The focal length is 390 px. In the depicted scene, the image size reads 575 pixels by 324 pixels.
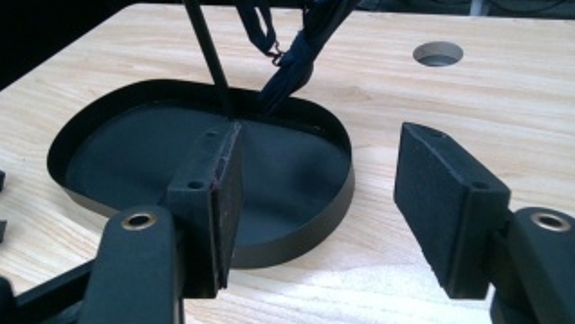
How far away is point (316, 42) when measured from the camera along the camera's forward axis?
24.9cm

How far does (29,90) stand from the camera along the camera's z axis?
1.726ft

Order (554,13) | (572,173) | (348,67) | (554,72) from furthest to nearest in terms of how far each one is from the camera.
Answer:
(554,13) → (348,67) → (554,72) → (572,173)

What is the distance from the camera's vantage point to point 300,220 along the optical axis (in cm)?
28.7

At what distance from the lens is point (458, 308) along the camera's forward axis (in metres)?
0.228

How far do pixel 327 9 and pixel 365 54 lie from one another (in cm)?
21.4

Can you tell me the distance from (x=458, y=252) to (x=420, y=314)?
0.172 meters

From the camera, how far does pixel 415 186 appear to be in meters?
0.096

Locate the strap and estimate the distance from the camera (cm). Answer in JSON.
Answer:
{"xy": [303, 47], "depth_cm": 25.4}

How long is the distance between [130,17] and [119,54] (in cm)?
13.4

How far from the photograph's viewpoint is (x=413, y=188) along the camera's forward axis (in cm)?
9.7

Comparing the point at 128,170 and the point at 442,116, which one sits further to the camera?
the point at 128,170

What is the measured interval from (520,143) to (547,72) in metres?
0.101

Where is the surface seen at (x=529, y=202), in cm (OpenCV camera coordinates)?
(16.4, 2.7, 26.6)

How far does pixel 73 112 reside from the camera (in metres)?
0.463

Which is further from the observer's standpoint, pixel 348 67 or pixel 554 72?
pixel 348 67

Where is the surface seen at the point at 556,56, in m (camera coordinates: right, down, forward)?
(0.255, -0.100, 0.364)

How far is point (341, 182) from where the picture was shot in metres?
0.305
